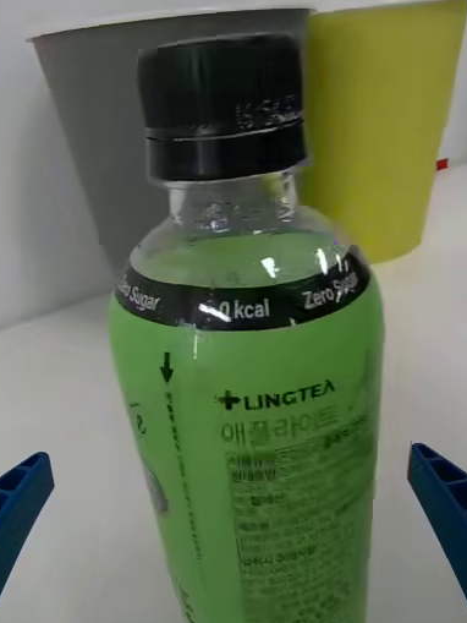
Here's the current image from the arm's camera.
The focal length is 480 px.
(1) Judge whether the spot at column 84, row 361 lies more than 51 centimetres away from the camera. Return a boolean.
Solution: False
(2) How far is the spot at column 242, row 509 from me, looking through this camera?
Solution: That's 10.0 centimetres.
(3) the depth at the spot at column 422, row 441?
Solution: Somewhere near 27.2 centimetres.
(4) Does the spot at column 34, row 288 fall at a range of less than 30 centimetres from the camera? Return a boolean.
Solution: False
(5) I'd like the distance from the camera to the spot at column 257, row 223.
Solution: I'd say 9.3 centimetres.
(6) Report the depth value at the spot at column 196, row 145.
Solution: That's 8.6 centimetres.
